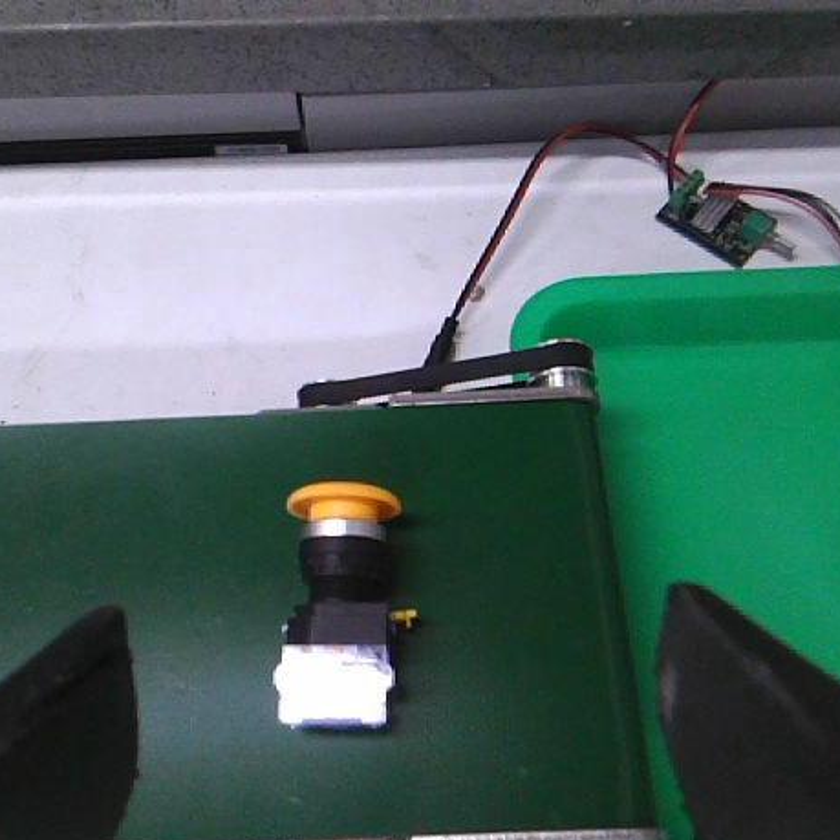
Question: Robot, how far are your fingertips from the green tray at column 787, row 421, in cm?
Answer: 33.7 centimetres

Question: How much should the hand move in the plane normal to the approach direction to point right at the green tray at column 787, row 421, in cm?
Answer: Right by 17.3 centimetres; down by 7.2 centimetres

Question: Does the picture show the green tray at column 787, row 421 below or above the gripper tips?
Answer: Above

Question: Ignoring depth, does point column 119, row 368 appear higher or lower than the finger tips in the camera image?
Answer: Higher

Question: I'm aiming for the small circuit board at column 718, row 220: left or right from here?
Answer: Right

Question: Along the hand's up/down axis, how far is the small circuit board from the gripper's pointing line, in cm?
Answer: Up by 0.6 centimetres

